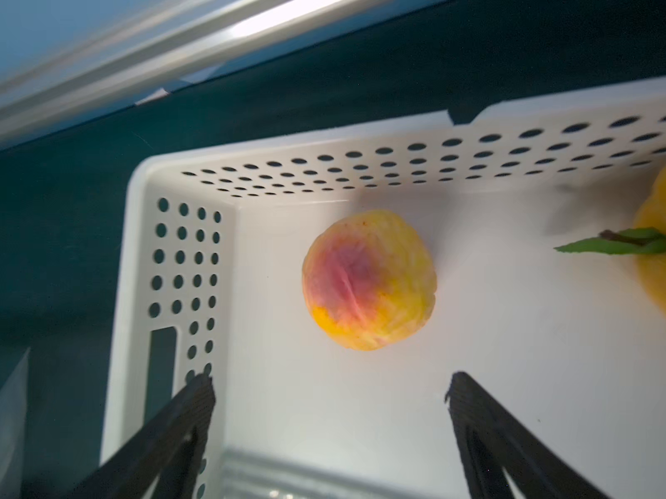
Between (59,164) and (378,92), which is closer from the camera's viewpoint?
(378,92)

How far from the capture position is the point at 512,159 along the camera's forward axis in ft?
0.440

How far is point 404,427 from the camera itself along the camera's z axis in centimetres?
18.1

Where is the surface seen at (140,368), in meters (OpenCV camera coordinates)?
(-0.109, 0.062, 0.159)

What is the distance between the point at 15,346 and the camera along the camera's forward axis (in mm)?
310

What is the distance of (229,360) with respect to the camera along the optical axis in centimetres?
21.9

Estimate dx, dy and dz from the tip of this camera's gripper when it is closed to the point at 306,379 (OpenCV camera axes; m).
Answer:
(-0.017, 0.039, 0.104)

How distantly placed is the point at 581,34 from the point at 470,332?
0.590 feet

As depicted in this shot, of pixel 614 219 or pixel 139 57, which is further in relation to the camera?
pixel 139 57

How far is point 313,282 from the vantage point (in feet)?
0.458

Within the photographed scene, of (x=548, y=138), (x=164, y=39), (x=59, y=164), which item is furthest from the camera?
(x=59, y=164)

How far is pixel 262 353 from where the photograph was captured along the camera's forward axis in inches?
8.38

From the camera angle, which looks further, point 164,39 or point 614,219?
point 164,39

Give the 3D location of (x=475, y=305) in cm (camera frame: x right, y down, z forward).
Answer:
(8.5, 3.1, 17.3)

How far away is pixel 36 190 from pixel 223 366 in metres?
0.329

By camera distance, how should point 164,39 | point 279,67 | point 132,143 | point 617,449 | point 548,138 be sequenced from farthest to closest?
point 132,143, point 279,67, point 164,39, point 617,449, point 548,138

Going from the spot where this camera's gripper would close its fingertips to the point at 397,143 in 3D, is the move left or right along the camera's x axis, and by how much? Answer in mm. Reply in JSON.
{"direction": "right", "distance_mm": 30}

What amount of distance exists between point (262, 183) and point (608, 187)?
196 millimetres

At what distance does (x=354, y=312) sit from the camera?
13.0 cm

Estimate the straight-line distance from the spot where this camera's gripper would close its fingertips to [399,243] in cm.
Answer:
6.8

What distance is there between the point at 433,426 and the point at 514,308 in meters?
0.082

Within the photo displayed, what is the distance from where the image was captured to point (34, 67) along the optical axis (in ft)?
0.734

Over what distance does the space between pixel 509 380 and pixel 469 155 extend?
0.121m

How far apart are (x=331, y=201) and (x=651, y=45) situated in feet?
0.656

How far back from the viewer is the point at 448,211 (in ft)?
0.591

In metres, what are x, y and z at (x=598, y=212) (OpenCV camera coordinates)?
(0.146, -0.019, 0.156)

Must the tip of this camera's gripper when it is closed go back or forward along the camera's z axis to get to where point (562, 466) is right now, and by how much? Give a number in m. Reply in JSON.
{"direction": "back", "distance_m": 0.039}
